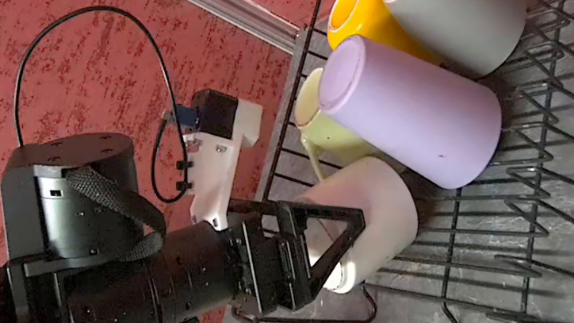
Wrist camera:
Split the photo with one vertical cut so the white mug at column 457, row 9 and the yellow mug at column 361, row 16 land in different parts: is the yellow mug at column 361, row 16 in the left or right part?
left
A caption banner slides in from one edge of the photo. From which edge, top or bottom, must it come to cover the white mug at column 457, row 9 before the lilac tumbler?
top
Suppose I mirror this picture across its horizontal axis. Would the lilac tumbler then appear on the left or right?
right
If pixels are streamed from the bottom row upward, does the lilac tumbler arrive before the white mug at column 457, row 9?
yes
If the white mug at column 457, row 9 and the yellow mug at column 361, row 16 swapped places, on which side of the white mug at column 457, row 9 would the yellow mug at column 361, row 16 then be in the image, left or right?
right
